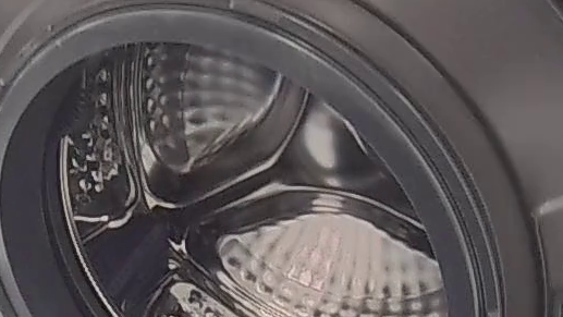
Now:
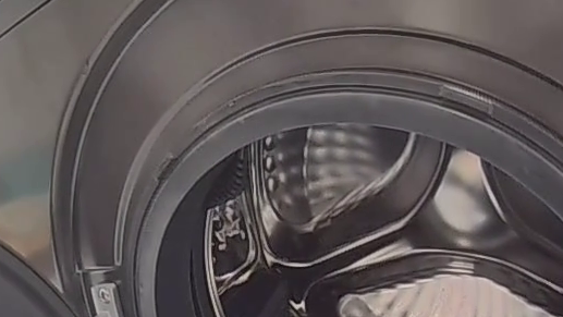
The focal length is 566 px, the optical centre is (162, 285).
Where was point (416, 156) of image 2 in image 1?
[282, 95]
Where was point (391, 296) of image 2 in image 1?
[269, 237]
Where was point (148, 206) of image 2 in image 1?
out of view
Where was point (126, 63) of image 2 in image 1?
out of view
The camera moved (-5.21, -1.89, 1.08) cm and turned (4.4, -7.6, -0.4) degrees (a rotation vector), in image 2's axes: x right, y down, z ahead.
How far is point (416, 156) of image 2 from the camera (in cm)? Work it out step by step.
In image 1: (282, 95)
Lens distortion: too large to triangulate
Depth ≈ 49.4 cm
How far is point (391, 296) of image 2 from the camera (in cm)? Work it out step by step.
In image 1: (269, 237)
Lens distortion: too large to triangulate
Depth ≈ 59.1 cm
